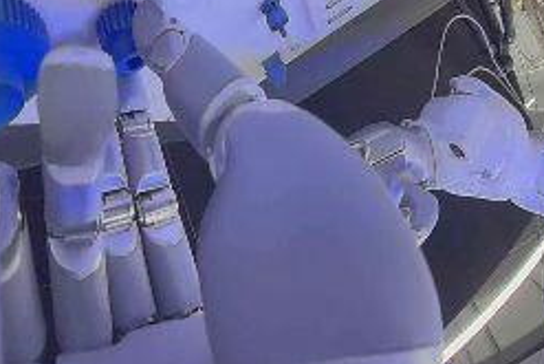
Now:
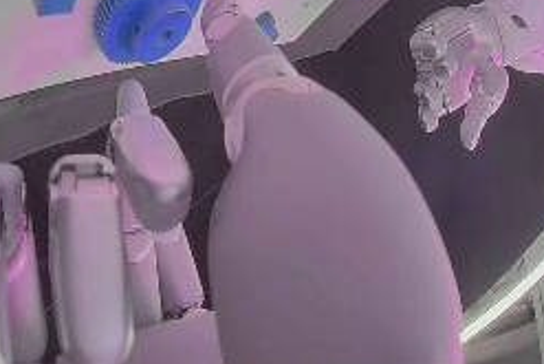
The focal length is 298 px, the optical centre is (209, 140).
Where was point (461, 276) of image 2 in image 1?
out of view
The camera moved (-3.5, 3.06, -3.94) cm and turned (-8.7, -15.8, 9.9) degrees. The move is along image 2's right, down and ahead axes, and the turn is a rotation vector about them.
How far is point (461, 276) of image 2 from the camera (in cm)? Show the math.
Same point in image 1: out of view, so can't triangulate
Estimated depth ≈ 89.2 cm
